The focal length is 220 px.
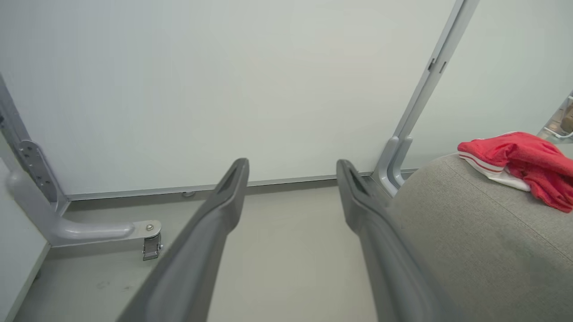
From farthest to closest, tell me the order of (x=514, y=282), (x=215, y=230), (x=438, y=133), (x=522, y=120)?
(x=522, y=120) > (x=438, y=133) > (x=514, y=282) > (x=215, y=230)

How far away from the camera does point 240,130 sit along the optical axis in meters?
0.558

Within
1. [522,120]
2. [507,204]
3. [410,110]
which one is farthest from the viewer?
[522,120]

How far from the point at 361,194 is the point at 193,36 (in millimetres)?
453

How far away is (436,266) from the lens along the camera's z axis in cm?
44.5

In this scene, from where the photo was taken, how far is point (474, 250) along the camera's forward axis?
0.380 meters

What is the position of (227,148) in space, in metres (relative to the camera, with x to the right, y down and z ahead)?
(-0.154, -0.016, 0.576)

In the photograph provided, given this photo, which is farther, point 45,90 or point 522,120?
point 522,120

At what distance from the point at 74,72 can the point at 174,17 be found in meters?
0.210

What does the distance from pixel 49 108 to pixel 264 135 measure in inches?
17.46

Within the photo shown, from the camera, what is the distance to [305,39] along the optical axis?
1.565ft

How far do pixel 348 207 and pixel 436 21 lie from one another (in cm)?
69.3

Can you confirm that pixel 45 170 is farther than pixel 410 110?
No

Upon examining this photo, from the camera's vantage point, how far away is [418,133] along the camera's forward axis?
78.4cm

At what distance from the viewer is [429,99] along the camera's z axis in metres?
0.700

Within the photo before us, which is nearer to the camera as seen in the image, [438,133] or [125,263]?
[125,263]

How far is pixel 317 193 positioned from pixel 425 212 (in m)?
0.375

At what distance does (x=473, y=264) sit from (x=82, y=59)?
799 mm

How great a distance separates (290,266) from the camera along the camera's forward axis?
21.73 inches

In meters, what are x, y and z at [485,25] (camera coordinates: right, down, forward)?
(0.580, -0.374, 0.598)

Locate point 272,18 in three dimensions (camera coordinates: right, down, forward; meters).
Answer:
(-0.027, -0.273, 0.432)

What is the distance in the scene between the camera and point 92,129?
17.51 inches

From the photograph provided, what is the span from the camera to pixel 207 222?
72 mm
